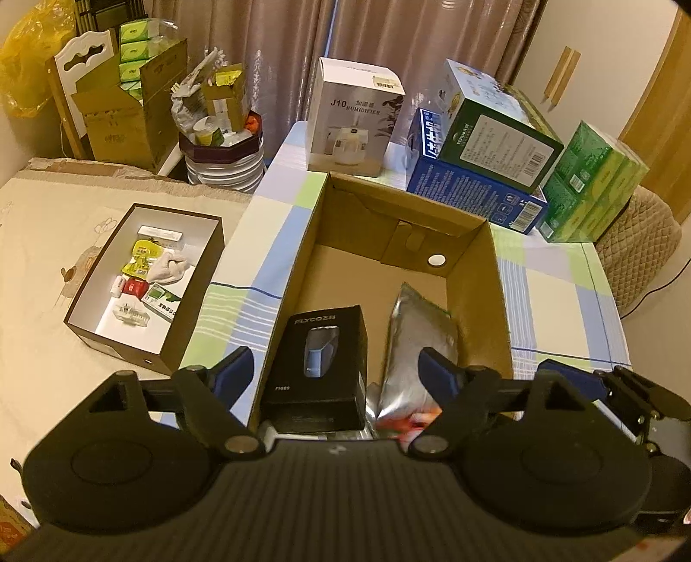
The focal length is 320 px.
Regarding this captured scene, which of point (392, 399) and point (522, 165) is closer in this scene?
point (392, 399)

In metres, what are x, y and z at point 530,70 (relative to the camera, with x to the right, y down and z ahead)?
(0.792, -0.832, 0.945)

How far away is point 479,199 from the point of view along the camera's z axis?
21.57 inches

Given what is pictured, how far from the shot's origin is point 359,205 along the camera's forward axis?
39.5 centimetres

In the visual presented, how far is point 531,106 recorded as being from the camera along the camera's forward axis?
1.663 ft

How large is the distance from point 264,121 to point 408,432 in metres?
1.597

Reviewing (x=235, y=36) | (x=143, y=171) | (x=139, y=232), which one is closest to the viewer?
(x=139, y=232)

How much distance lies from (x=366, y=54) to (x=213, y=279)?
131.4cm

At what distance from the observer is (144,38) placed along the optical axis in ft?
2.559

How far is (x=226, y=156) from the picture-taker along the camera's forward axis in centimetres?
96.7

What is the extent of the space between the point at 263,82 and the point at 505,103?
4.183ft

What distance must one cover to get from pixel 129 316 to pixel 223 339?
396mm

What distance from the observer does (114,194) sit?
809 mm

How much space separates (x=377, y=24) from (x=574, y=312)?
4.334 ft

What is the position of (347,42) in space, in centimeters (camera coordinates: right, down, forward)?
(4.2, -102.2, 115.9)

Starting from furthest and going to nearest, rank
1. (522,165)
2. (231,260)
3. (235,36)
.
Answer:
(235,36) → (522,165) → (231,260)

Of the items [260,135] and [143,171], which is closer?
[143,171]

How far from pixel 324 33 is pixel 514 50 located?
838 mm

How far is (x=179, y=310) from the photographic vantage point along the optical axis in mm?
539

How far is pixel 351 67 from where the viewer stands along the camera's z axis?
46.2 cm

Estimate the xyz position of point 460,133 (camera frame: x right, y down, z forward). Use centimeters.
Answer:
(19.8, -22.7, 45.8)

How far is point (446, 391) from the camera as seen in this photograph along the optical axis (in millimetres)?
108

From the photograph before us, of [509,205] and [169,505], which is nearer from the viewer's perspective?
[169,505]
